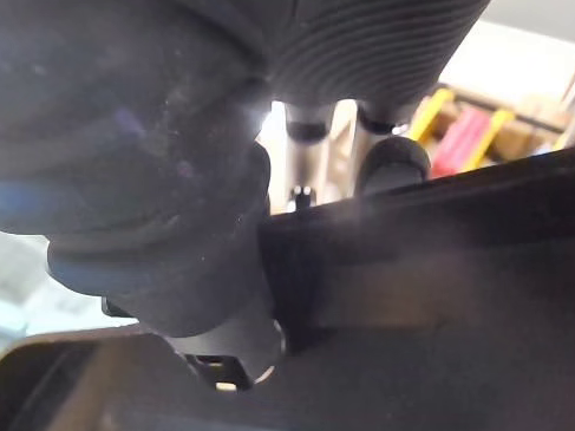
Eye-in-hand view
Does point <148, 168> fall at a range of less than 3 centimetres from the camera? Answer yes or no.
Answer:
no
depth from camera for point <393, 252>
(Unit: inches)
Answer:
4.0 inches
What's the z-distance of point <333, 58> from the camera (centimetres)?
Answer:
8.1 centimetres
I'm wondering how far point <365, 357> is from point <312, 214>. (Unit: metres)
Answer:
0.042 metres
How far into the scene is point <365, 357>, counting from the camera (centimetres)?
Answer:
9.9 centimetres
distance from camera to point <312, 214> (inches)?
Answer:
3.9 inches
